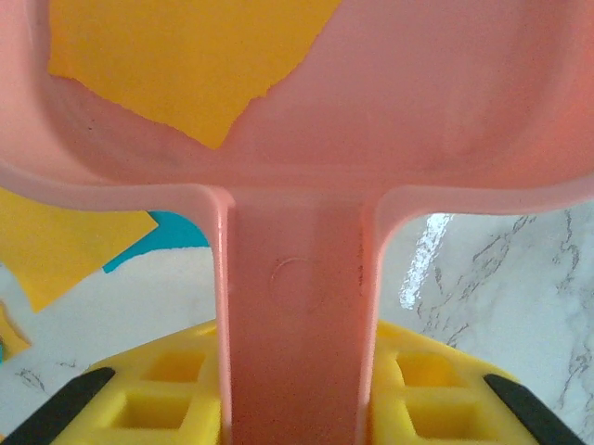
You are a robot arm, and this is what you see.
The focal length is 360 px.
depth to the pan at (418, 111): 3.5 inches.
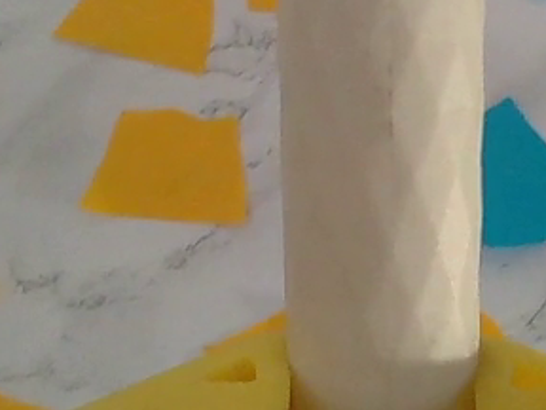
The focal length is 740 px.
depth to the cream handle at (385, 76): 2.7 inches.
